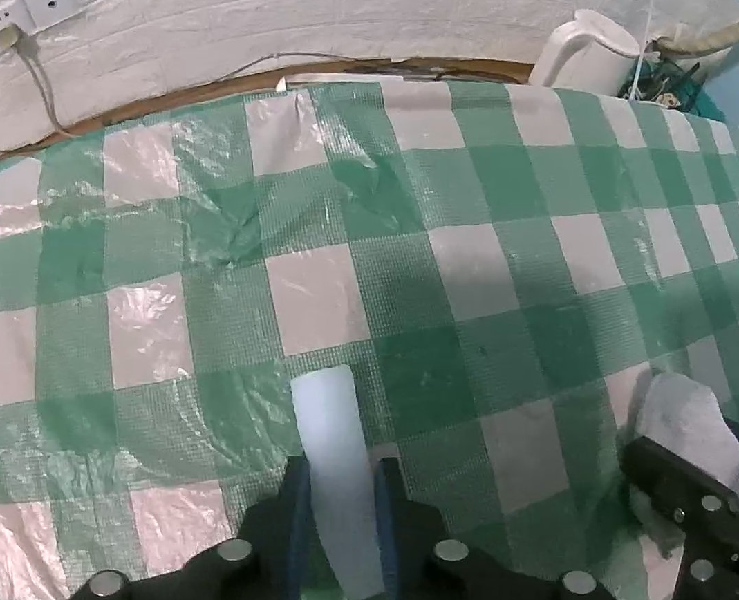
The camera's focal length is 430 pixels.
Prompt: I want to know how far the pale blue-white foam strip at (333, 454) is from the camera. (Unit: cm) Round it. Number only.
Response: 11

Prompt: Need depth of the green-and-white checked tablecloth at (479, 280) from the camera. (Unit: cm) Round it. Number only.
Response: 15

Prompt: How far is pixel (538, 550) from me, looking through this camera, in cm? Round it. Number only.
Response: 12

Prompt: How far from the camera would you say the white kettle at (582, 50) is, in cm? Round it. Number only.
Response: 50

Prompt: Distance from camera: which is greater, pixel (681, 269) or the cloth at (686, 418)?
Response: pixel (681, 269)

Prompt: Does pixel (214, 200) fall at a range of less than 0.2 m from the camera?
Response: Yes

